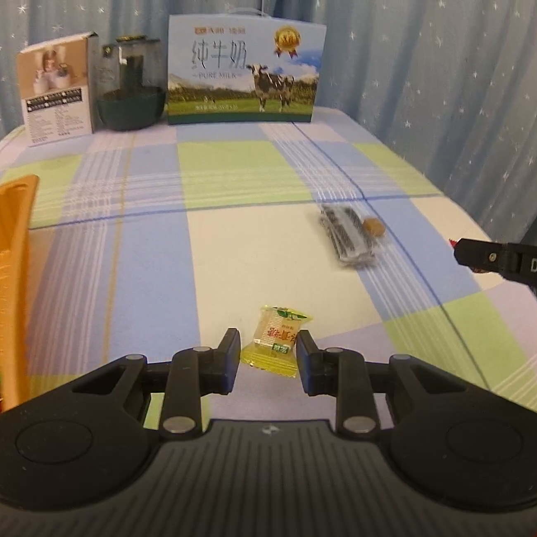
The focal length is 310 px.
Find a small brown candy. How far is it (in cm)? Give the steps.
Position in the image: (374, 227)
Opposite edges: (363, 220), (384, 234)
Apparent span = √((384 − 363)² + (234 − 220)²) = 25 px
Real span ≈ 2.8 cm
Distance = focal length × real span / apparent span = 310 × 2.8 / 25 = 34.7 cm
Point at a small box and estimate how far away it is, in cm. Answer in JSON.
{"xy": [55, 89], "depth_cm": 36.4}
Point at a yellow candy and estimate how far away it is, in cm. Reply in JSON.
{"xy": [276, 341], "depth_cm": 15.0}
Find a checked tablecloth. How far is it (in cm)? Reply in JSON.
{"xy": [146, 264], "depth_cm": 25.6}
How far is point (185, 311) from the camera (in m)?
0.229
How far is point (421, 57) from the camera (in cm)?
59.5
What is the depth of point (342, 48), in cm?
61.3
